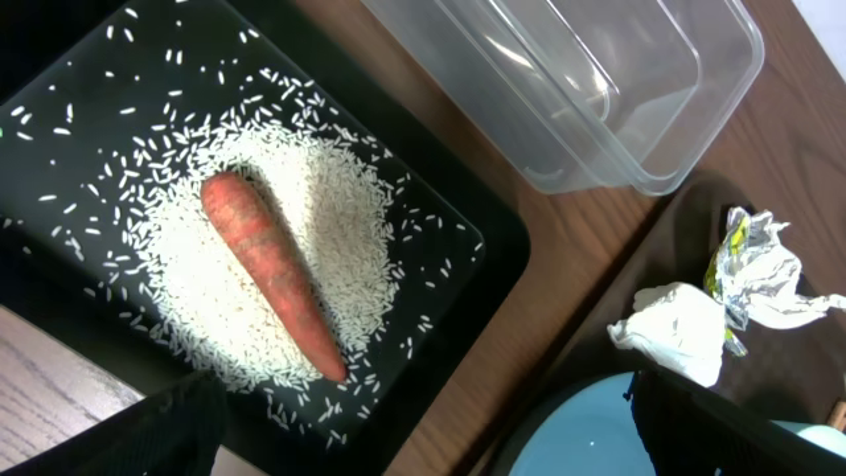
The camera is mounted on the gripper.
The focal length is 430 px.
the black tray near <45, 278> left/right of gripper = left
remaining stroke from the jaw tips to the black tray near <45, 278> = 10.8 cm
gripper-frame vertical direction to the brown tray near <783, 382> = down
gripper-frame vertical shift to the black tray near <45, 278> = 3.7 cm down
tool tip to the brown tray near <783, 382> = 43.4 cm
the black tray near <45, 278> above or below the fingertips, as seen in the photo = above
